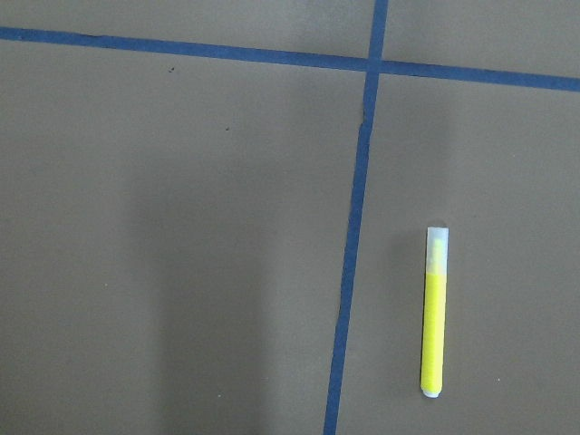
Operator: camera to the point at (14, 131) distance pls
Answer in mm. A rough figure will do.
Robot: ~346 millimeters
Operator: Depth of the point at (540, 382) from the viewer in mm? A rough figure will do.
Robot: ~332 millimeters
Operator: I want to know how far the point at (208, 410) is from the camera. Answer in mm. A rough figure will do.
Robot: ~348 millimeters
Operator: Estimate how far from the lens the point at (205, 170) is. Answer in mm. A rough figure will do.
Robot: ~339 millimeters
